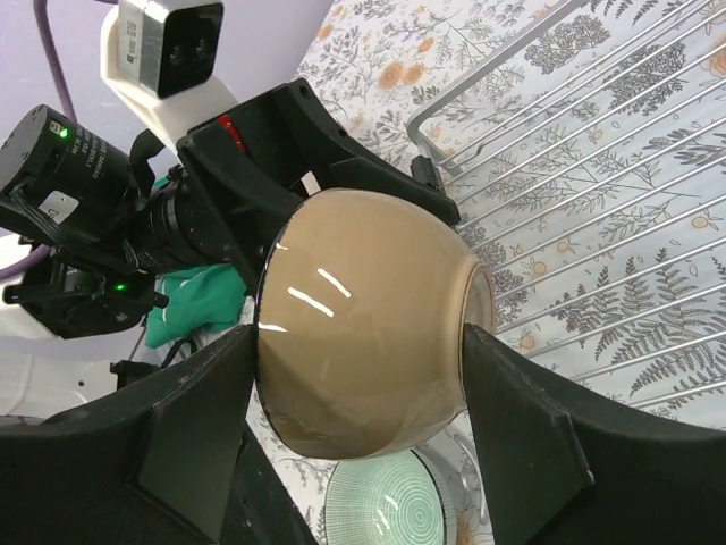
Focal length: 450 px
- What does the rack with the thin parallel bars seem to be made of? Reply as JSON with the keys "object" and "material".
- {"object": "rack", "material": "metal"}
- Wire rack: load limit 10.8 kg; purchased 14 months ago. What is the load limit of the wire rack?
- 10.8 kg
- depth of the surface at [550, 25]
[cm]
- 31.1 cm.
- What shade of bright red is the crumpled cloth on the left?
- The crumpled cloth isn't red; it's green.
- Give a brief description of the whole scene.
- A gripper's dark fingers hold a glossy tan bowl tipped on its side, with another black robotic arm and gripper right beside it. Below is a surface covered in a botanical print, with a wire rack on the right and a pale green round dish near the bottom. A crumpled green cloth lies on the left.
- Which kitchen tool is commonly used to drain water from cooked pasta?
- A colander
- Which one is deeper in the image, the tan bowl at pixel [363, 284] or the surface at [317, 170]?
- The surface at [317, 170].
